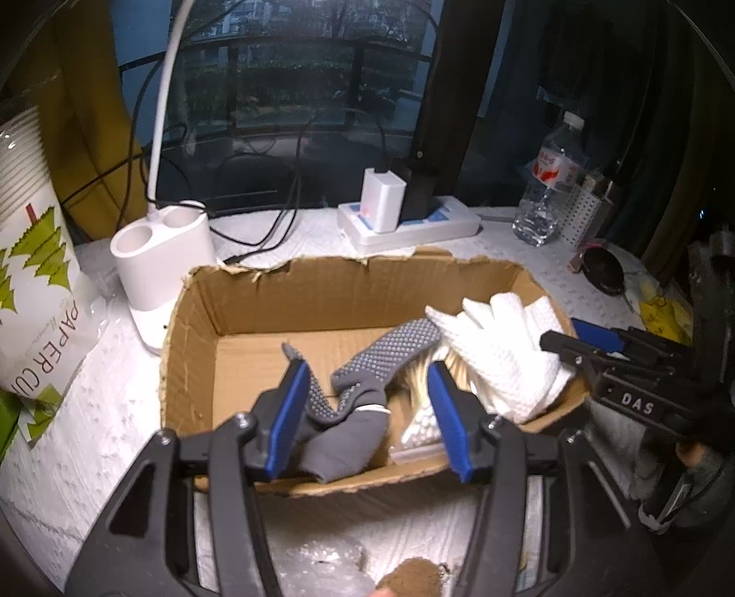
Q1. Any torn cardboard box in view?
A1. Yes.

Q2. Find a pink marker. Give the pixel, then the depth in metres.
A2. I can't find the pink marker in this picture.

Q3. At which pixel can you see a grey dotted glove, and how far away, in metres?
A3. column 368, row 372, 0.173 metres

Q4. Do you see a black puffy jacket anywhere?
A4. No.

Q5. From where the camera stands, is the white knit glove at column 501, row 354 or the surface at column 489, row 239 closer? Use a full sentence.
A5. In the comparison between the white knit glove at column 501, row 354 and the surface at column 489, row 239, the closer to the camera is the white knit glove at column 501, row 354.

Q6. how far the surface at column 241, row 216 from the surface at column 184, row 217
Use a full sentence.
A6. Taking depth into account, the surface at column 241, row 216 and the surface at column 184, row 217 are 0.116 metres apart.

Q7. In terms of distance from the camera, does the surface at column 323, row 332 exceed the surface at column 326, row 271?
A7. Yes.

